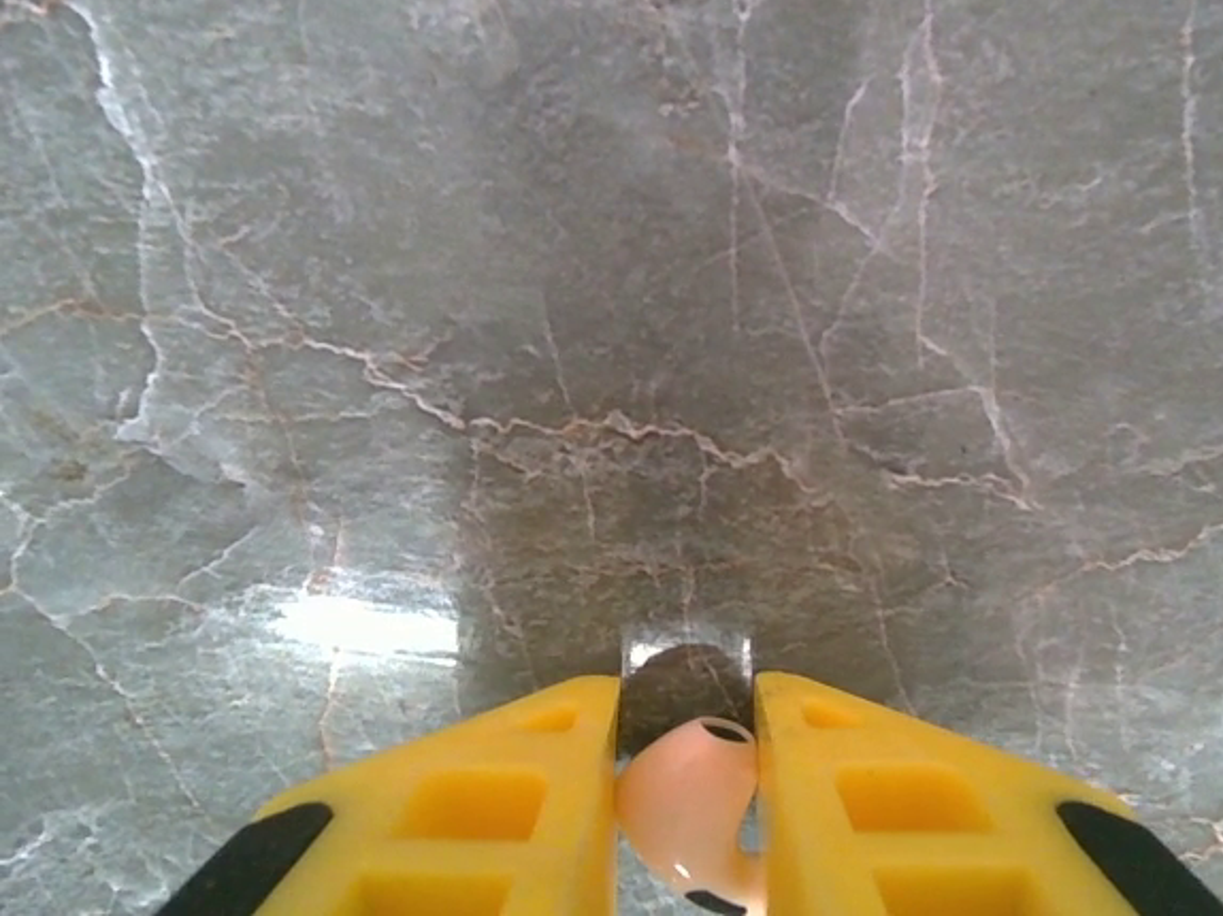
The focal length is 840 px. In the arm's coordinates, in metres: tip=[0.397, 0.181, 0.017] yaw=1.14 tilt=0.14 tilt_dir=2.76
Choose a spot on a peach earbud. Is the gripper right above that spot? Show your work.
Peach earbud: at (685, 793)
Spot straight below the gripper: (693, 711)
Gap right in the image ≈ -0.001 m
Gap up in the image ≈ 0.000 m
Image right, in the arm's axes = (cos(yaw), sin(yaw)) = (cos(1.14), sin(1.14)) = (0.418, 0.909)
Image up, in the arm's axes = (-sin(yaw), cos(yaw)) = (-0.909, 0.418)
Move = gap right * image right + gap up * image up = -0.001 * (0.418, 0.909) + 0.000 * (-0.909, 0.418) = (0.000, -0.001) m
Target = tip + move = (0.397, 0.181) + (0.000, -0.001) = (0.397, 0.180) m
Length of the move = sqrt(0.000^2 + (-0.001)^2) = 0.001 m
Lined up (within 0.02 m)? 0.001 < 0.02, so yes
